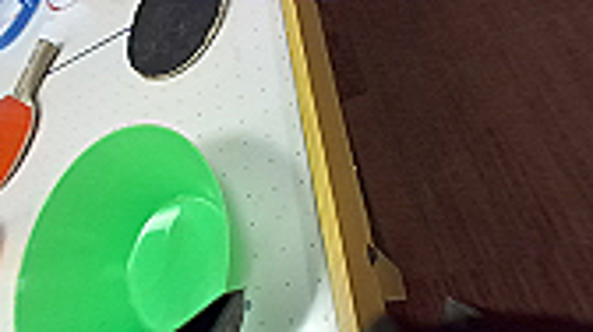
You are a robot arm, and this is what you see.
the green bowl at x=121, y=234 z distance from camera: 0.288 m
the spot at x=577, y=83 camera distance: 0.843 m
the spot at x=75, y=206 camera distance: 0.264 m
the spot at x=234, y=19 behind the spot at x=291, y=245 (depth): 0.100 m
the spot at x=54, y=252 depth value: 0.257 m
